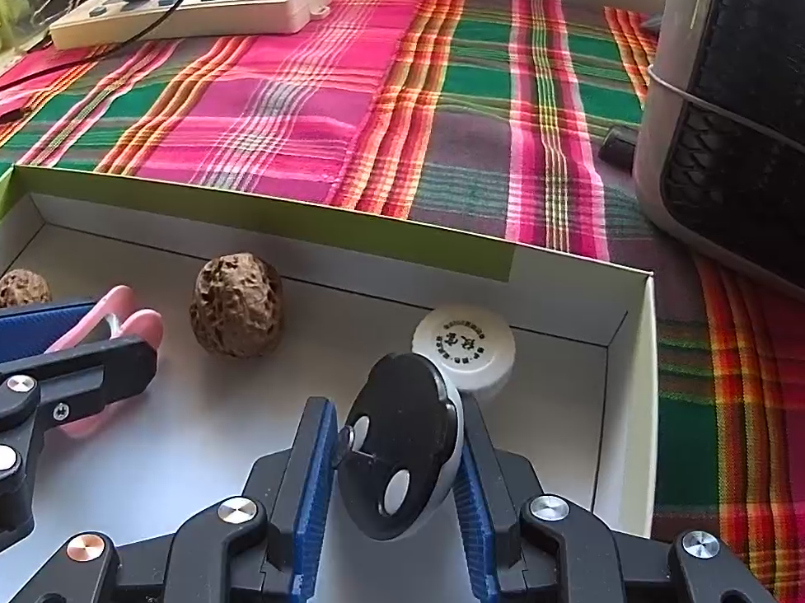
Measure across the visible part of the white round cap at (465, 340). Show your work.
Actual size ≈ 2.7 cm
Edge pixels: (431, 311), (508, 377)
Size in the image = √((508 - 431)² + (377 - 311)²) = 101 px
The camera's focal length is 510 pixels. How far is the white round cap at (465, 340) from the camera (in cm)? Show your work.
Depth = focal length × actual size / size in the image = 510 × 2.7 / 101 = 13.6 cm
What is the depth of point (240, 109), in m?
0.243
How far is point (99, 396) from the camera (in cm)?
11.5
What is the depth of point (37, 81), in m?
0.317
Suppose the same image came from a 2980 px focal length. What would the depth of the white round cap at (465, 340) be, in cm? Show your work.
Depth = focal length × actual size / size in the image = 2980 × 2.7 / 101 = 79.7 cm
